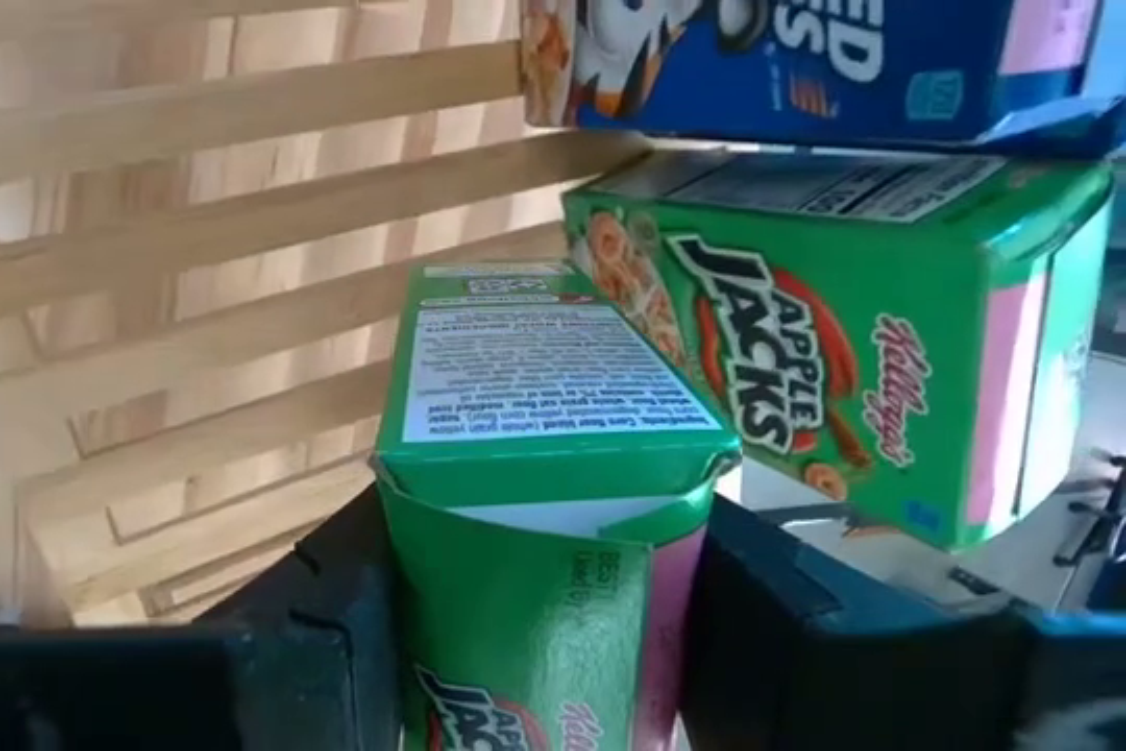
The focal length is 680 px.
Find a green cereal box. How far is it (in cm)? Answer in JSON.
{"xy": [553, 449], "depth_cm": 7.3}
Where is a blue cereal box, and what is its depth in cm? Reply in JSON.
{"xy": [901, 74], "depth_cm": 11.0}
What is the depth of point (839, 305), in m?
0.139
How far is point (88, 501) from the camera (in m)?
0.176
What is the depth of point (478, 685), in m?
0.078
